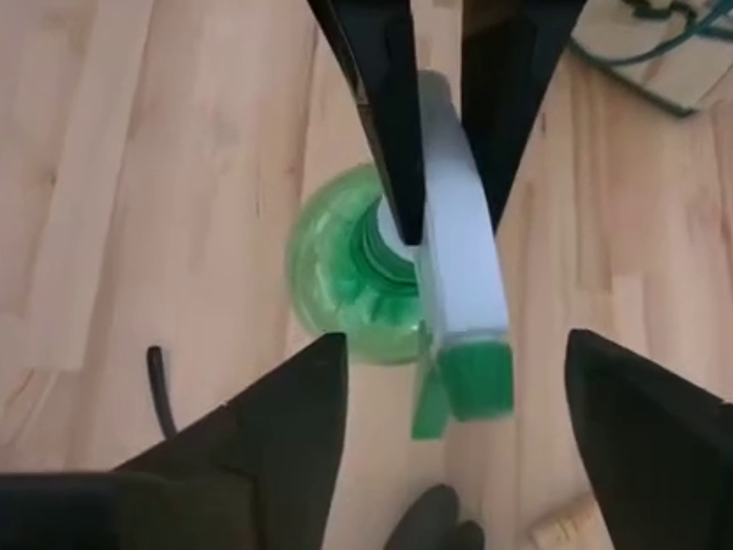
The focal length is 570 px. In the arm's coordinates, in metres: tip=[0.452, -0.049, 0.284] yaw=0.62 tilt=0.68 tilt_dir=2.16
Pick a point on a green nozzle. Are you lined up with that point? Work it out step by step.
Green nozzle: at (474, 376)
Spot straight below the gripper: (458, 356)
Gap right in the picture ≈ 0.003 m
Gap up in the picture ≈ -0.004 m
Picture right, in the arm's axes = (cos(yaw), sin(yaw)) = (cos(0.62), sin(0.62)) = (0.814, 0.581)
Picture up, in the arm's axes = (-sin(yaw), cos(yaw)) = (-0.581, 0.814)
Move = gap right × picture right + gap up × picture up = 0.003 × (0.814, 0.581) + (-0.004) × (-0.581, 0.814) = (0.005, -0.002) m
New position = tip + move = (0.452, -0.049) + (0.005, -0.002) = (0.457, -0.051) m
Length of the move = √(0.005² + (-0.002)²) = 0.005 m
Lined up (within 0.02 m)? 0.005 < 0.02, so yes
